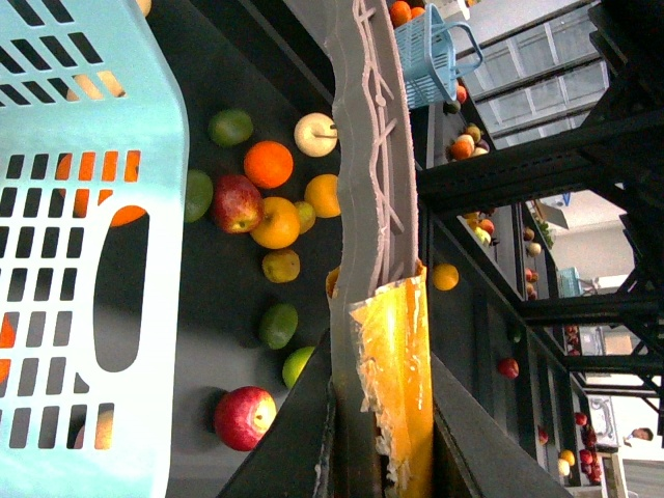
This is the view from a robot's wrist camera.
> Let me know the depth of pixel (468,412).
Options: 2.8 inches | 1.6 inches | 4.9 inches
2.8 inches
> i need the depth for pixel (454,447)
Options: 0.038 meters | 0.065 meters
0.065 meters
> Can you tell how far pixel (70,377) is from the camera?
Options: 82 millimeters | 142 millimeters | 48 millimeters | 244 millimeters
244 millimeters
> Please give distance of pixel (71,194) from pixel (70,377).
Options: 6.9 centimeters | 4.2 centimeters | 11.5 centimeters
11.5 centimeters
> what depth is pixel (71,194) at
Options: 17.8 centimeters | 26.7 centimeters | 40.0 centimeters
26.7 centimeters
